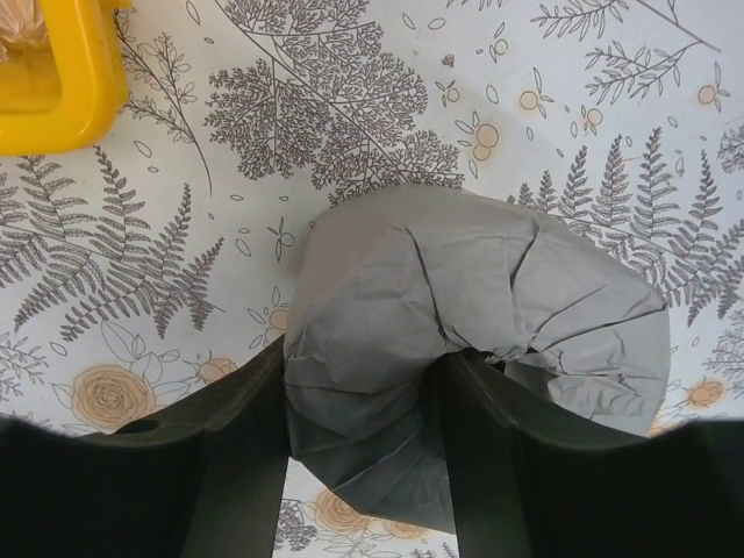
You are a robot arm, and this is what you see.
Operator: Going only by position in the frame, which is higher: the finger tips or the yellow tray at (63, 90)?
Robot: The yellow tray at (63, 90)
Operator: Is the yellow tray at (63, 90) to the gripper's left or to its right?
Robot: Left
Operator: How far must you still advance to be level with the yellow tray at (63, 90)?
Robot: 0.046 metres
